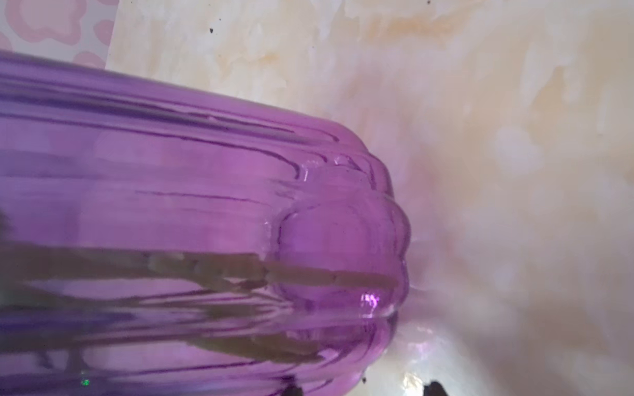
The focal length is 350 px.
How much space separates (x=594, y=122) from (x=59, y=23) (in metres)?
0.613

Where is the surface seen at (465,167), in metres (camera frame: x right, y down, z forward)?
(0.053, -0.010, 0.118)

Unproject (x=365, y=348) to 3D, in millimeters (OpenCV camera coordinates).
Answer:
(16, 46, 111)

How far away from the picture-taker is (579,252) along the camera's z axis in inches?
3.57

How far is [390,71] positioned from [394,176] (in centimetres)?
4.3

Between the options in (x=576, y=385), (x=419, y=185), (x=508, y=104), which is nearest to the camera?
(x=576, y=385)

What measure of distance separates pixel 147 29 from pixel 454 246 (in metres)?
0.375

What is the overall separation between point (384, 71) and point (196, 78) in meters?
0.182

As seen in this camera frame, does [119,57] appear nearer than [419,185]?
No

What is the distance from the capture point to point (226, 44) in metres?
0.255

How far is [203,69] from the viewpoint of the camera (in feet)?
0.906

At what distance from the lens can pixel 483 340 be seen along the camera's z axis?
10.7cm

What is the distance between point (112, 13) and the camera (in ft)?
1.748

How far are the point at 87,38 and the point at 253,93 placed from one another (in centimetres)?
43.1

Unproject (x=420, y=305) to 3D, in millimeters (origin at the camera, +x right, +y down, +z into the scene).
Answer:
(39, 37, 125)

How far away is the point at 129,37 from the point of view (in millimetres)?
414

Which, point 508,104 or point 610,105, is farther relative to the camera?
point 508,104

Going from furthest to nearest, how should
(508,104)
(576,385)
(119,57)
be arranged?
(119,57) → (508,104) → (576,385)

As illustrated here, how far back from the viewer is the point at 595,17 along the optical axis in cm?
9.4

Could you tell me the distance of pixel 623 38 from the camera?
3.50 inches

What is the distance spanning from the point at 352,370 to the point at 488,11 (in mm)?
126

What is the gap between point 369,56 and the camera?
0.158 metres

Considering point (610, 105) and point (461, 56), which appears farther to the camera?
point (461, 56)
